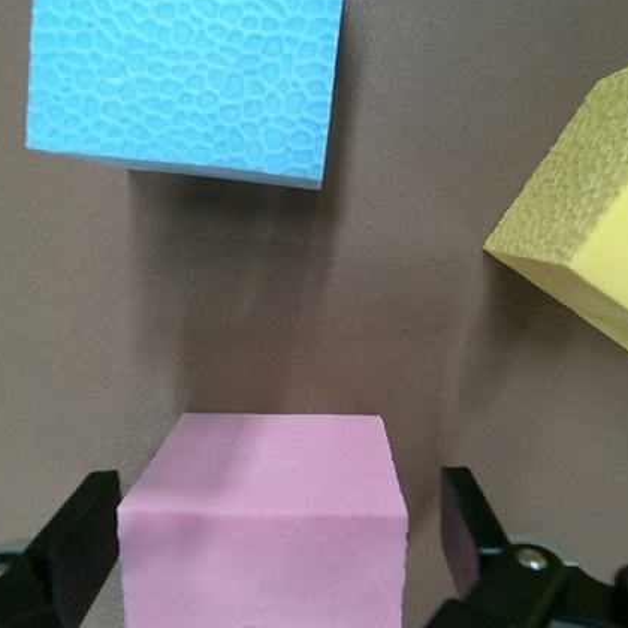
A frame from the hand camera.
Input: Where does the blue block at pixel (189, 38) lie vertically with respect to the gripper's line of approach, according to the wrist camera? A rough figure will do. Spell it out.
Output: up: eleven centimetres
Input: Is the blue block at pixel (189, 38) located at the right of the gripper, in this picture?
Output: no
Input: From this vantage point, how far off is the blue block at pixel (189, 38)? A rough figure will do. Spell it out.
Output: eleven centimetres
